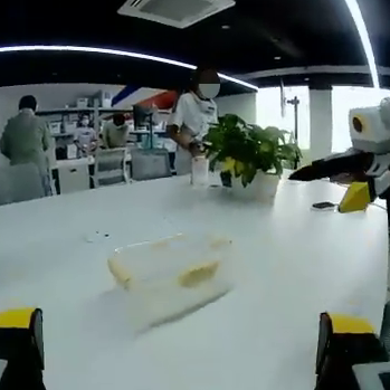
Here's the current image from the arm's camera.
In three-dimensional space, how far apart are pixel (78, 355) and the white bench at (276, 263) (meters)? Return JSON.
Answer:
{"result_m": 0.38}
dist pixel (33, 44) to the potted plant at (251, 155) (meters)? Return JSON.
Answer:
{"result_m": 4.47}
What depth does the camera see the potted plant at (251, 155) at (meters)? Return JSON.
Answer:
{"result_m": 0.83}
What's the range from the camera to the white bench at (276, 263) (meters)? Return JSON.
Answer:
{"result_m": 0.44}
Tell me the distance from the viewpoint to pixel (96, 100). Use meters. Return JSON.
Answer:
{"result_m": 5.40}
which is nearer, pixel (189, 283) or pixel (38, 54)
Return JSON.
Answer:
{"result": "pixel (189, 283)"}
depth of pixel (283, 34) relative to pixel (179, 151), how much more
Use meters. Return JSON.
Answer:
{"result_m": 1.45}
What distance separates pixel (33, 44) from the camera (meters)? Return JSON.
Answer:
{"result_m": 2.84}
